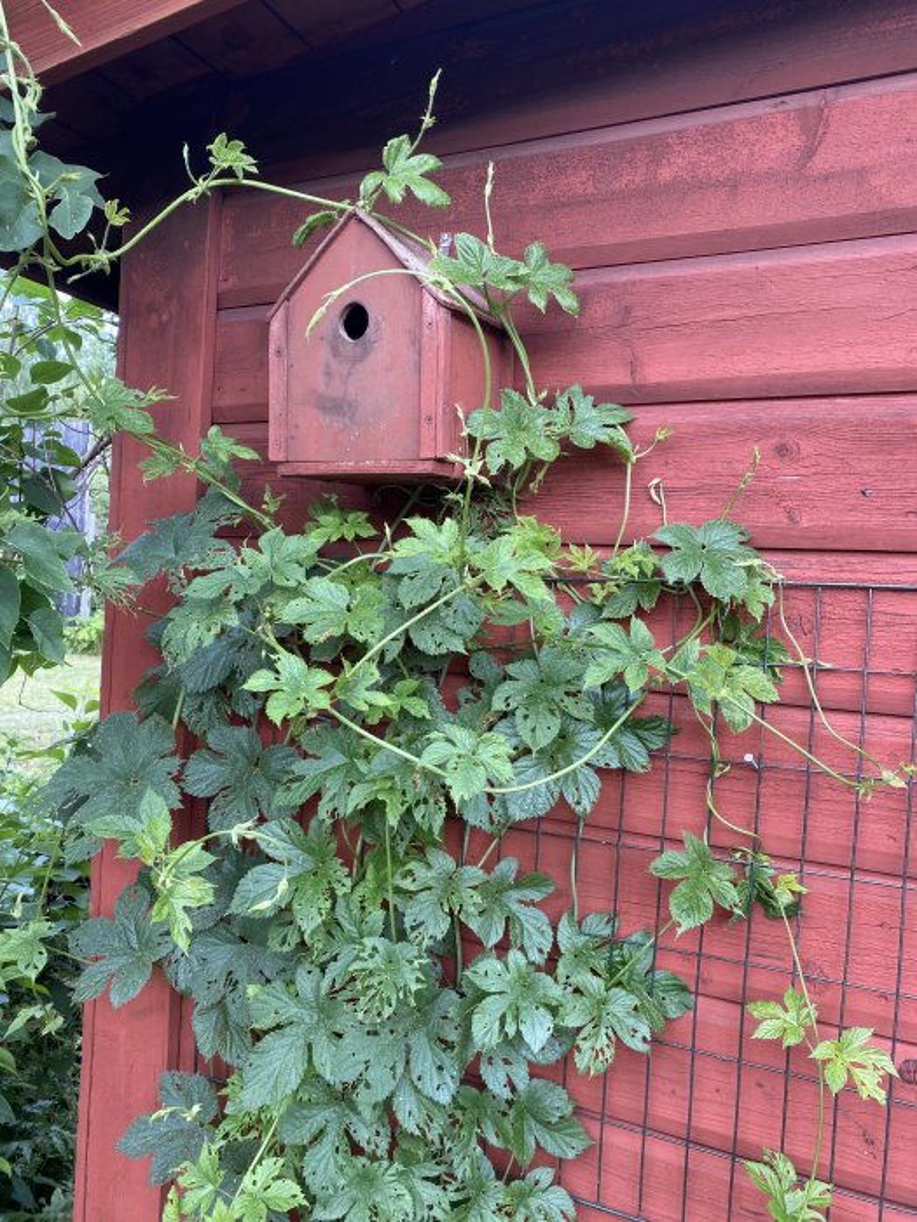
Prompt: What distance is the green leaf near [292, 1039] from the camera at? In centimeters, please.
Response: 117.1 centimeters

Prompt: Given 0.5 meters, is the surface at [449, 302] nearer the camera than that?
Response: no

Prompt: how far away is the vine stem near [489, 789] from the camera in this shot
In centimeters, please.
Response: 103.2 centimeters

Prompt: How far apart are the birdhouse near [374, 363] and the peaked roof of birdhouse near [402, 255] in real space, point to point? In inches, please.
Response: 4.4 inches

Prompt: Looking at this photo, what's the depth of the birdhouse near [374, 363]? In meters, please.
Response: 1.146 meters

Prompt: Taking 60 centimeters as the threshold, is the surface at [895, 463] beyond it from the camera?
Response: yes

